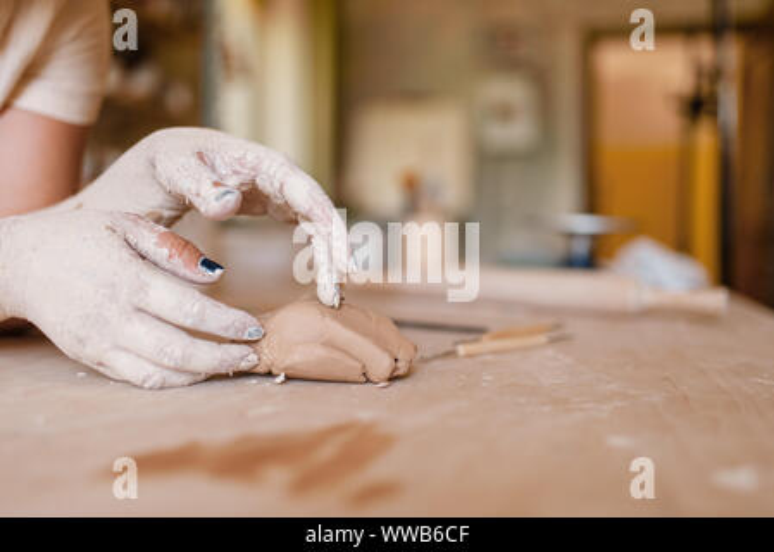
Tell me the distance from the camera to the pottery tool at pixel x=581, y=292. (in feet) Tell me briefly.
Close to 3.9 feet.
